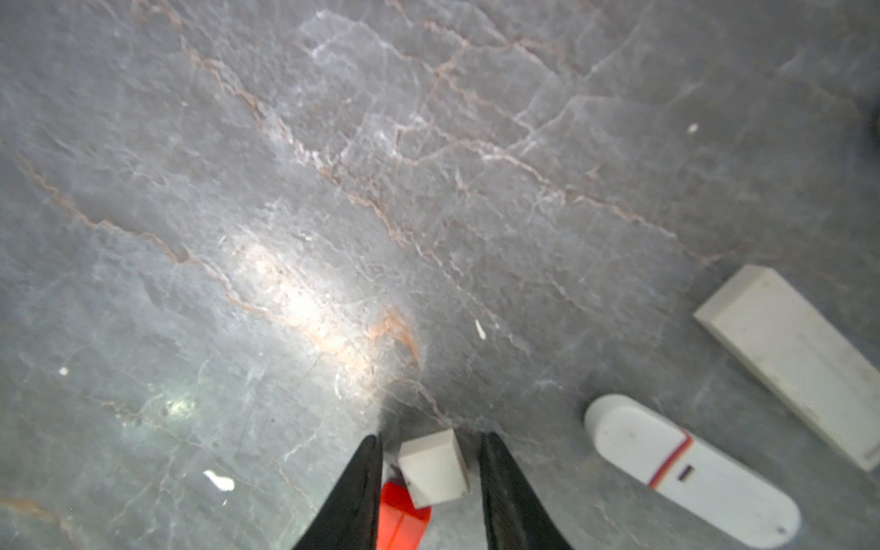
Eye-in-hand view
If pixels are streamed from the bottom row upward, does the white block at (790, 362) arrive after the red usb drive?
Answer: yes
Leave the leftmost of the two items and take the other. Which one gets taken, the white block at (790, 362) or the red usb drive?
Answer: the white block
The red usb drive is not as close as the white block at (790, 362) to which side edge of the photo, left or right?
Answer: right
